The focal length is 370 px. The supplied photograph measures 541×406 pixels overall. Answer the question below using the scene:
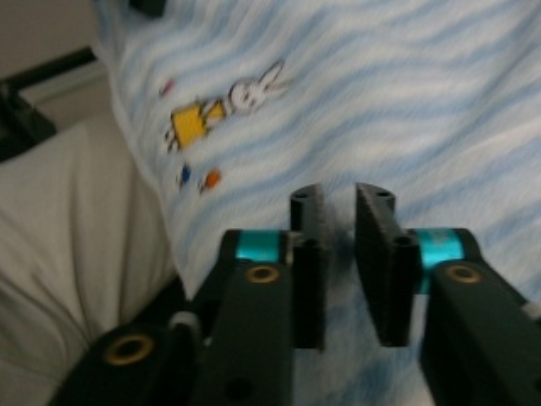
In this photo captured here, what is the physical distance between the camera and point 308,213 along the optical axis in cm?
8.7

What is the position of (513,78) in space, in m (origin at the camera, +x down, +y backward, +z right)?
(-0.051, -0.141, 0.099)

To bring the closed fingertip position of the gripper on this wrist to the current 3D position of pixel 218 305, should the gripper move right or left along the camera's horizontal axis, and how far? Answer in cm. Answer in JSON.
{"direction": "left", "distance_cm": 2.8}

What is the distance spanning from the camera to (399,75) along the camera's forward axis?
0.15 meters

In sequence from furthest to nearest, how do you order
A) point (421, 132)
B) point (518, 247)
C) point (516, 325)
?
point (421, 132)
point (518, 247)
point (516, 325)

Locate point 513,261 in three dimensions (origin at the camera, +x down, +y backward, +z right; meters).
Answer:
(0.020, -0.117, 0.082)

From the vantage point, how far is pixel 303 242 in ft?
0.25

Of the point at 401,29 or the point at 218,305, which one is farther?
the point at 401,29

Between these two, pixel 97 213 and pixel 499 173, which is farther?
pixel 97 213

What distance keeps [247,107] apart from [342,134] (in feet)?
0.14

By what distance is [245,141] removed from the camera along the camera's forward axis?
0.15m

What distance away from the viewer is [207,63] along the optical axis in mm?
177

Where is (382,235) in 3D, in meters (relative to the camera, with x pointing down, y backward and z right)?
(0.007, -0.075, 0.024)

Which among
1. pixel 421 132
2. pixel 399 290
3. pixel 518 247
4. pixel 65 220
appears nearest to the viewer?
pixel 399 290

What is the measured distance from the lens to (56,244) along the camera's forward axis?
0.990ft

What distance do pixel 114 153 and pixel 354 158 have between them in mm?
263

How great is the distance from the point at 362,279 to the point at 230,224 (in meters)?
0.05

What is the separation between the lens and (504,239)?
4.73 inches

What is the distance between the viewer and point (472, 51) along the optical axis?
0.508 feet

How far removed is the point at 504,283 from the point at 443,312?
0.01m

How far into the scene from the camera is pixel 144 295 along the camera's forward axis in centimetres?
32.5

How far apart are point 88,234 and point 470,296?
0.31 metres

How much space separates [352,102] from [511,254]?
8.1cm

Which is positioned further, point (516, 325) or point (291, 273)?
point (291, 273)

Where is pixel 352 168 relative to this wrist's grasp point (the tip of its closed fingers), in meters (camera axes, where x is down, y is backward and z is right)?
(-0.019, -0.021, 0.012)

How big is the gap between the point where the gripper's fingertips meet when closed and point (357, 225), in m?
0.01

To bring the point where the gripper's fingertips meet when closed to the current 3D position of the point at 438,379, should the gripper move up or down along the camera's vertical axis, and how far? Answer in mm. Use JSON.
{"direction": "down", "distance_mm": 26}
